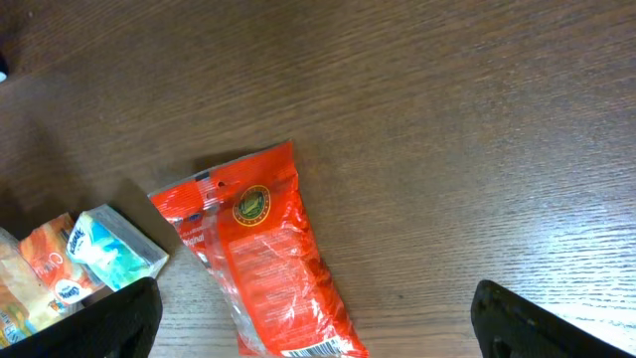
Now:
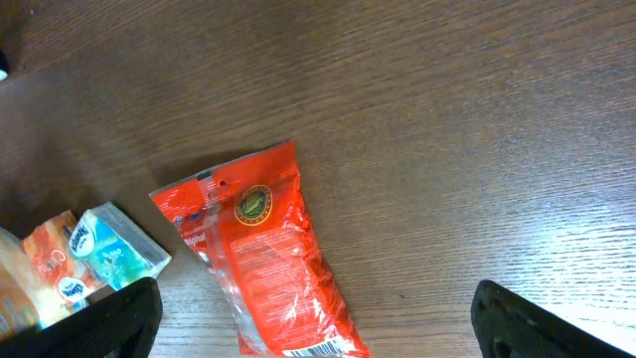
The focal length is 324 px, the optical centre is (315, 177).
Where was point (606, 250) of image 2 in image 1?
[603, 249]
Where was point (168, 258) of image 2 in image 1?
[166, 256]
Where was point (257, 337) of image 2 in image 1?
[256, 338]
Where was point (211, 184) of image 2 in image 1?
[209, 185]
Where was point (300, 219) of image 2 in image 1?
[298, 219]
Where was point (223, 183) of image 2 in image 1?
[221, 184]
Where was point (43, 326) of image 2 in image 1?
[39, 328]
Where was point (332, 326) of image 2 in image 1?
[330, 326]
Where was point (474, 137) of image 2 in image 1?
[471, 138]
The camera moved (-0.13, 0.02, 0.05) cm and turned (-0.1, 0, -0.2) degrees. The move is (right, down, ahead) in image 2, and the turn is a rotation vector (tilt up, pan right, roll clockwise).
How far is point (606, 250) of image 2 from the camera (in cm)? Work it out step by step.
Match in image 1: (603, 249)
Lens distortion: small
With the camera's turn undone = (603, 249) rotated by (0.1, 0, 0.2) degrees = (603, 249)
Shift in x = 603 - 606 = -3 px, too small to triangulate
Depth: about 18.5 cm
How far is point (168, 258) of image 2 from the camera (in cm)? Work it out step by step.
Match in image 1: (166, 256)
Lens distortion: small
With the camera's turn undone = (166, 256) rotated by (0.1, 0, 0.2) degrees = (166, 255)
Shift in y = 255 - 258 = -3 px, too small to triangulate
Depth: about 27.5 cm
